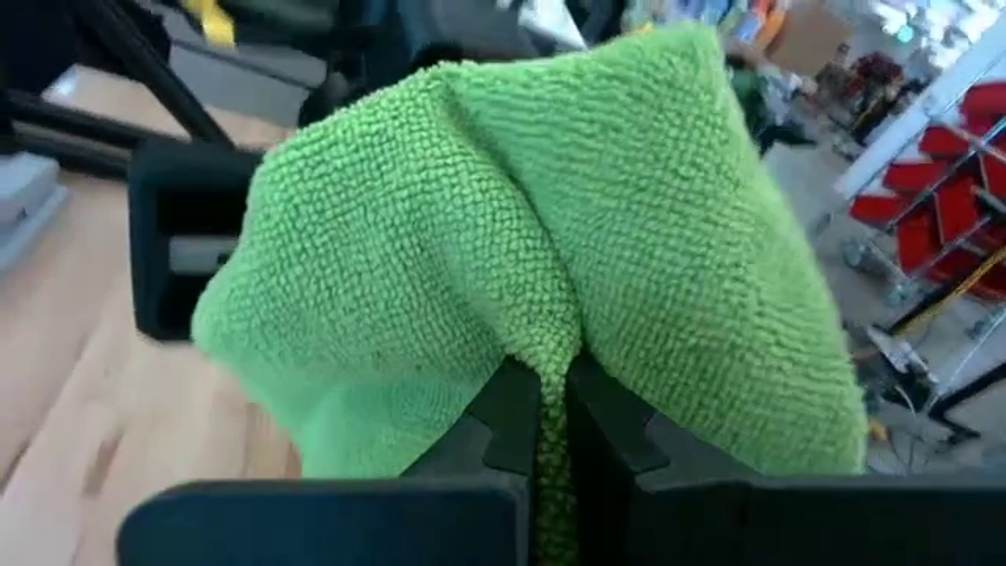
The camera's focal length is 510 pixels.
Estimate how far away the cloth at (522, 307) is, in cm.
10.7
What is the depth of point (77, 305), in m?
0.383
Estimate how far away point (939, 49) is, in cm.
293.4
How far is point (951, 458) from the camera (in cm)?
218.5
